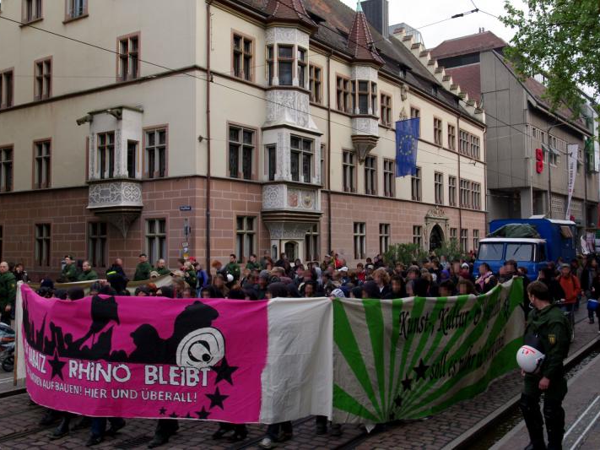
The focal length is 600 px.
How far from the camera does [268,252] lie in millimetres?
22792

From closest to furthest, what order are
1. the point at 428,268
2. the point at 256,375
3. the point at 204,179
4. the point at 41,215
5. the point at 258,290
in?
the point at 256,375 < the point at 258,290 < the point at 428,268 < the point at 204,179 < the point at 41,215

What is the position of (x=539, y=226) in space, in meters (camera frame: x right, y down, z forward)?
(9.41, 0.07, 23.53)

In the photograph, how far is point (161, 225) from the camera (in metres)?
21.1

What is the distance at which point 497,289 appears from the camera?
9.17m

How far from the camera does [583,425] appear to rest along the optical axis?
7020 millimetres

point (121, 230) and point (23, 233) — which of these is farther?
point (23, 233)

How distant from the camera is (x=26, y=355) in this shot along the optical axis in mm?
7735

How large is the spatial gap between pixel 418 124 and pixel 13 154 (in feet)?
61.8

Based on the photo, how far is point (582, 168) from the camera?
59.7 m

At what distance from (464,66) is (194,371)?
51258mm

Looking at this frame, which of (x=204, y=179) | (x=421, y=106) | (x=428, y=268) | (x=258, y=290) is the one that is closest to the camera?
(x=258, y=290)

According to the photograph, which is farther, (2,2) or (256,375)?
(2,2)

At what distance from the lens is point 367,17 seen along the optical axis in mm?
39610

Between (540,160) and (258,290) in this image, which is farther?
(540,160)

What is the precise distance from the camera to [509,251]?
66.5ft

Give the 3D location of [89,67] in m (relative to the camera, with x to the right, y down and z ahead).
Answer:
(-8.08, -6.01, 23.28)

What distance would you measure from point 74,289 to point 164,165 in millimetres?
13674

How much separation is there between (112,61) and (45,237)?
25.6ft

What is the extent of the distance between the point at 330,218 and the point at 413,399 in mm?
19549

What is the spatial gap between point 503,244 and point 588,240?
24.0m

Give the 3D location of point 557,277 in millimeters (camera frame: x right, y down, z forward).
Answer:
(5866, 1192, 13649)

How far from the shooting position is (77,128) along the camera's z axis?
23.7m
